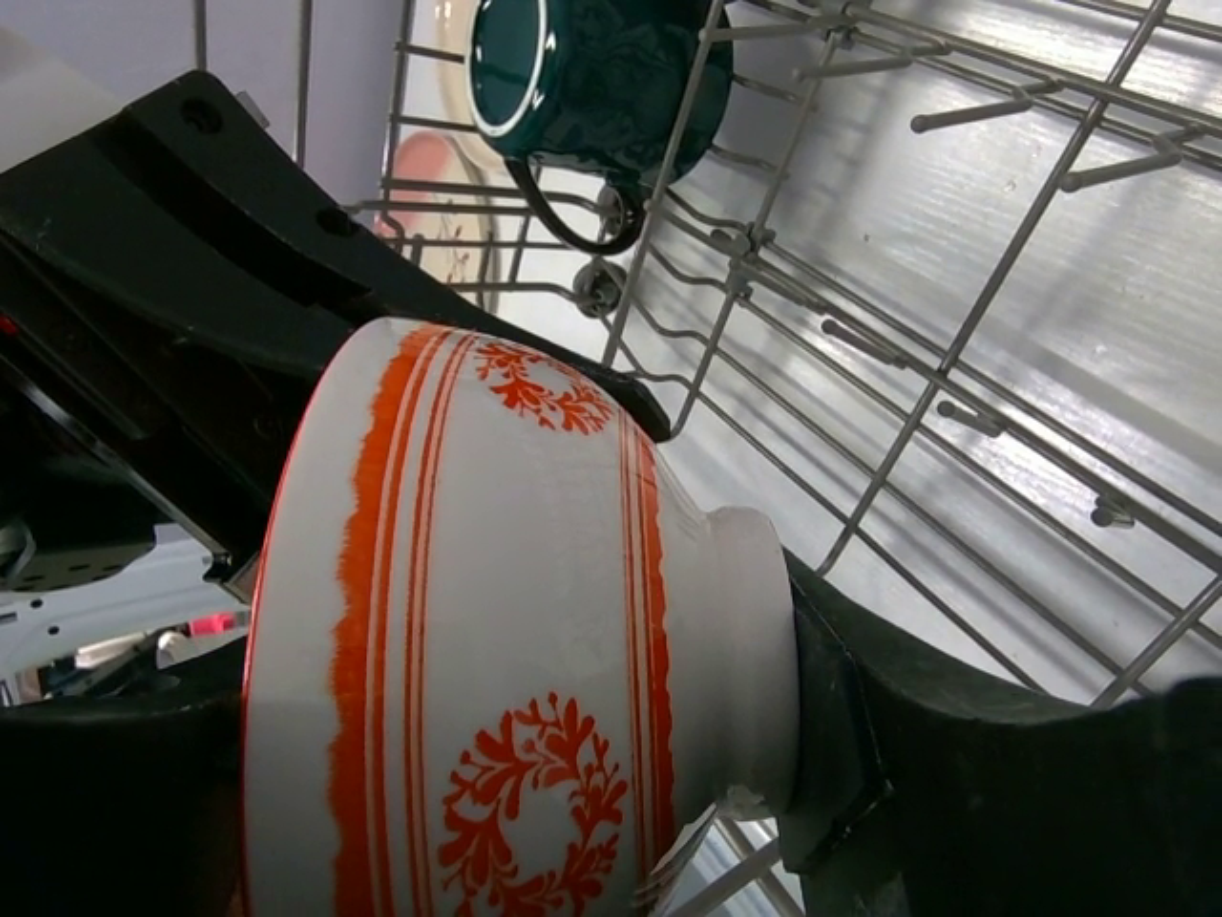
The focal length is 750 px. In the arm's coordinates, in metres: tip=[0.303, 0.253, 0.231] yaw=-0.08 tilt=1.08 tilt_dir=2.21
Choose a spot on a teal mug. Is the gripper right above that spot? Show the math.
Teal mug: at (592, 77)
Going straight down, the gripper lands at: (1063, 450)
Gap right in the picture ≈ -0.129 m
Gap up in the picture ≈ 0.140 m
Picture right, in the arm's axes = (cos(yaw), sin(yaw)) = (cos(-0.08), sin(-0.08)) = (0.997, -0.080)
Picture up, in the arm's axes = (-sin(yaw), cos(yaw)) = (0.080, 0.997)
Move = gap right · picture right + gap up · picture up = -0.129 · (0.997, -0.080) + 0.140 · (0.080, 0.997) = (-0.117, 0.150) m
Goal = tip + move = (0.303, 0.253) + (-0.117, 0.150) = (0.186, 0.403) m
Length of the move = √((-0.117)² + 0.150²) = 0.190 m
Lined up (within 0.02 m)? 0.190 ≥ 0.02, so no
